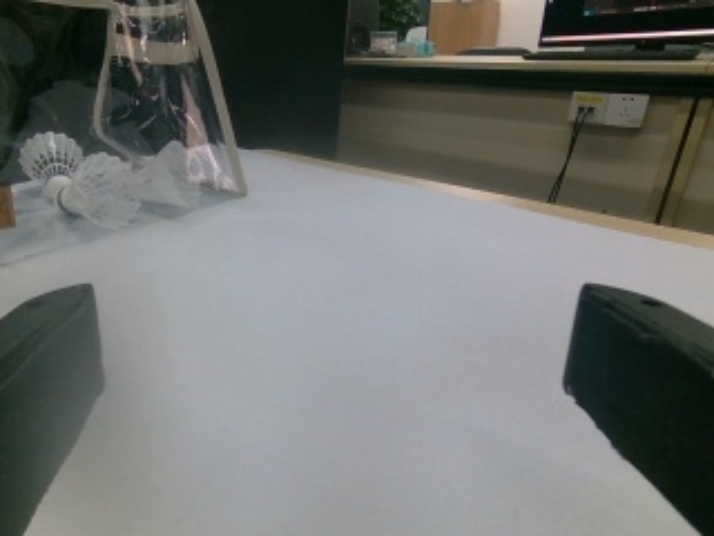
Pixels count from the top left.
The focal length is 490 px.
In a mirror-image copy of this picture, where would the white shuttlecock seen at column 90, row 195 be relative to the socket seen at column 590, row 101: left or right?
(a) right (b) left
(a) right
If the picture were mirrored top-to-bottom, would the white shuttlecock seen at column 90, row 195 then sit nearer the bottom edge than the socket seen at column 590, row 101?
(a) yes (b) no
(b) no
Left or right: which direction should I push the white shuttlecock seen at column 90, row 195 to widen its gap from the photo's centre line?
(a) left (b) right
(a) left
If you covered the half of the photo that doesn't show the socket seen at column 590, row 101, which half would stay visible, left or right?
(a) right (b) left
(a) right
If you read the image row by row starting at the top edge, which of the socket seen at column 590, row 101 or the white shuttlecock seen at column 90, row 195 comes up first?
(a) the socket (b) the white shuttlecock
(a) the socket
